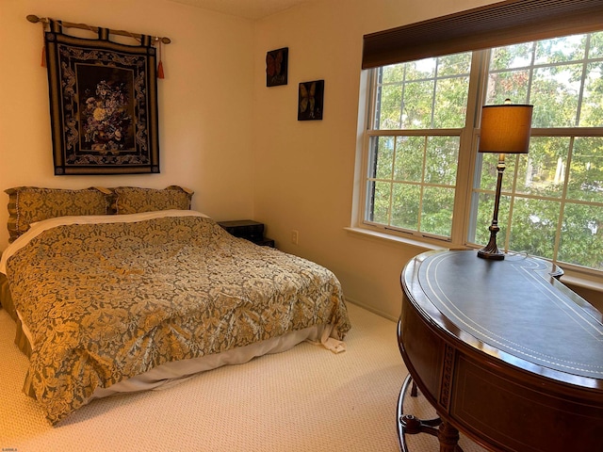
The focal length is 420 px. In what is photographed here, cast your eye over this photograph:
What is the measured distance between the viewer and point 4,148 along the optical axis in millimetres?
3107

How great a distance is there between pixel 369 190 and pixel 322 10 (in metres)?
1.51

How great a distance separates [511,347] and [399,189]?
2.16m

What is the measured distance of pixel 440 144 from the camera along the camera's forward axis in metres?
2.88

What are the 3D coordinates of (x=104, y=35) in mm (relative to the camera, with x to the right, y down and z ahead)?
(-1544, -1492, 3314)

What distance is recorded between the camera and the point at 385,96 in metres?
3.21

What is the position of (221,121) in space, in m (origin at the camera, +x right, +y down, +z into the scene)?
(-0.77, -1.01, 4.11)

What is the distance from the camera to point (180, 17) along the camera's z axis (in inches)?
146

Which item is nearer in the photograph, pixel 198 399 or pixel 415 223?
pixel 198 399

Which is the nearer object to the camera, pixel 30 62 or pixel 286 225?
pixel 30 62

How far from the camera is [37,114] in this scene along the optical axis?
3.19m

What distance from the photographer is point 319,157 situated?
11.9 feet

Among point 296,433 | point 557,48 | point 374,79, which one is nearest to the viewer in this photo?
point 296,433

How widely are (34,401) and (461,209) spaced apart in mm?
2605

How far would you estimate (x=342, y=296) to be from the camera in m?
2.81

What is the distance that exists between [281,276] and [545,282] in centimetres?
145

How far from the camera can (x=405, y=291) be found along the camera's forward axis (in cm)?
154

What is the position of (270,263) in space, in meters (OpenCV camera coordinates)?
(-0.20, 0.25, 2.83)

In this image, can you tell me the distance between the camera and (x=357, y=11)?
124 inches

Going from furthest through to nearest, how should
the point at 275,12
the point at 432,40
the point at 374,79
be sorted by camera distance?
the point at 275,12 → the point at 374,79 → the point at 432,40

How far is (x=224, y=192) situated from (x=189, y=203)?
1.66 feet

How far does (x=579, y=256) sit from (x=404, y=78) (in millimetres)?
1625

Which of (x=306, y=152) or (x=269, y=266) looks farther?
(x=306, y=152)
